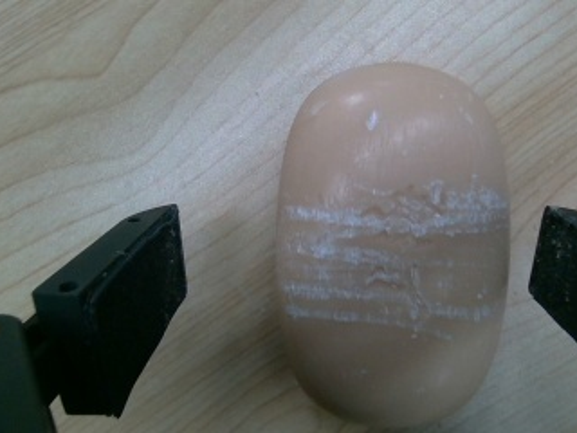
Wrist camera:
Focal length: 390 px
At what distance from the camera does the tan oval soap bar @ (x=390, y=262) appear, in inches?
I'd say 3.5 inches.
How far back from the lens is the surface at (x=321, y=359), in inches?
Maybe 3.7 inches.
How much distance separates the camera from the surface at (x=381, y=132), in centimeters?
It's roughly 9.0 centimeters from the lens.
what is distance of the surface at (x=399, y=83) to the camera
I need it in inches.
About 3.6 inches.
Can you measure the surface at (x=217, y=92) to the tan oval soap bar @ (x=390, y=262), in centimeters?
About 7.1 centimeters.
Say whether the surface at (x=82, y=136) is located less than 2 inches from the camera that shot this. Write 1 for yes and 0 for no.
0
